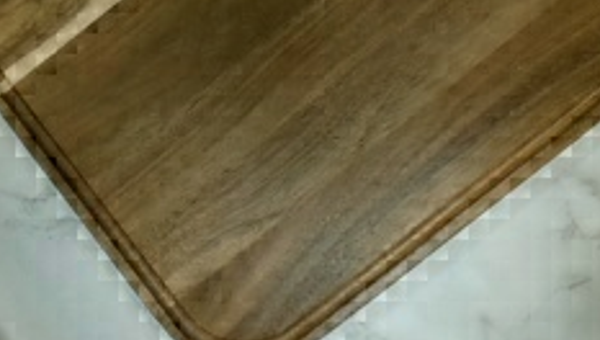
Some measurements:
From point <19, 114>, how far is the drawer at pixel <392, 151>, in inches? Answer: not in view
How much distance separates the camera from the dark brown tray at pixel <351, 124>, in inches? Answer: 17.6 inches
